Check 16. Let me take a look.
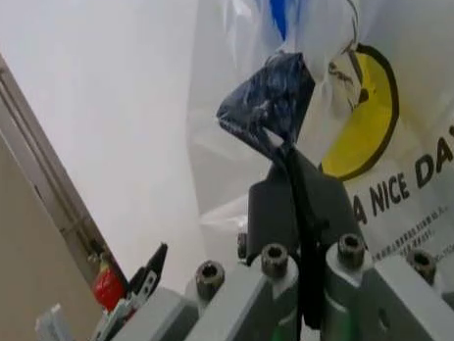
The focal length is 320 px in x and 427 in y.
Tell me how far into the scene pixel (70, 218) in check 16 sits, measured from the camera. 344.8 centimeters.
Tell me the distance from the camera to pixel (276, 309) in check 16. 8.3 centimeters.
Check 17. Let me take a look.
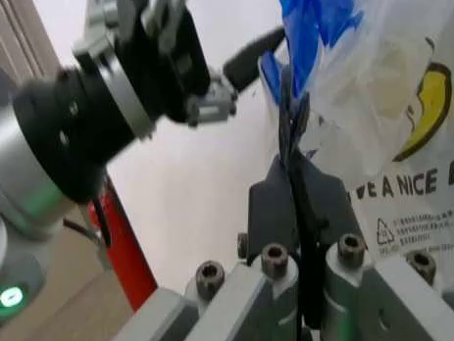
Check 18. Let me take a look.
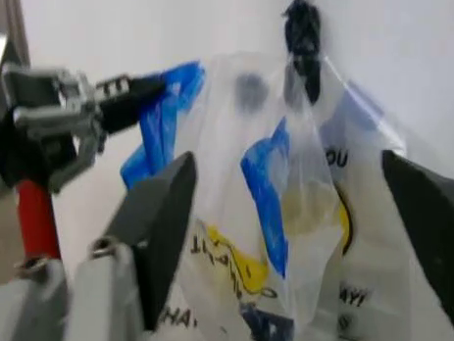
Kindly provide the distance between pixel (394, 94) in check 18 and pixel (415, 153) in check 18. 6.5 centimeters.
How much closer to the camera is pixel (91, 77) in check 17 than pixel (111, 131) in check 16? 54.9 centimeters.
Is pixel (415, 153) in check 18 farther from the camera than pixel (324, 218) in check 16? Yes.
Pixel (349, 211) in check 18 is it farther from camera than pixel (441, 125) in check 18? Yes.
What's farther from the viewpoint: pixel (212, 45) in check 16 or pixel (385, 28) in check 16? Pixel (212, 45) in check 16.
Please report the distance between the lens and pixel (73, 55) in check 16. 72.8 centimeters.
